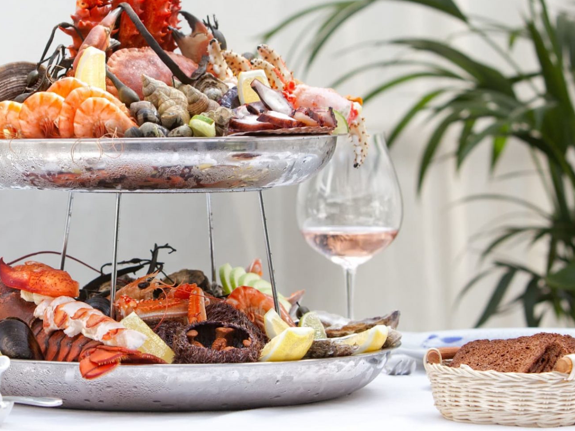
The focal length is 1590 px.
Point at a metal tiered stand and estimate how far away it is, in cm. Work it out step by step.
Pixel: (168, 177)
Edge pixels: (66, 139), (288, 401)
Size in pixels = √((288 − 66)² + (401 − 139)²) = 343 px
Actual size ≈ 31.8 cm
Distance = focal length × actual size / size in pixels = 1590 × 31.8 / 343 = 147.4 cm
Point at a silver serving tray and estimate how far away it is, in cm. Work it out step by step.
Pixel: (195, 383)
Edge pixels: (1, 390), (383, 366)
Size in pixels = √((383 − 1)² + (390 − 366)²) = 383 px
Actual size ≈ 34.8 cm
Distance = focal length × actual size / size in pixels = 1590 × 34.8 / 383 = 144.5 cm
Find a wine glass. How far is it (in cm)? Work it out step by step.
Pixel: (351, 206)
Edge pixels: (349, 315), (372, 134)
Size in pixels = √((372 − 349)² + (315 − 134)²) = 182 px
Actual size ≈ 20.9 cm
Distance = focal length × actual size / size in pixels = 1590 × 20.9 / 182 = 182.6 cm
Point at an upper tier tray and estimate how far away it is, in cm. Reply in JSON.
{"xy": [147, 162], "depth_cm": 146.6}
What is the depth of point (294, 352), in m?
1.46
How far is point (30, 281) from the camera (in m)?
1.51
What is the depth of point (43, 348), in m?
1.50
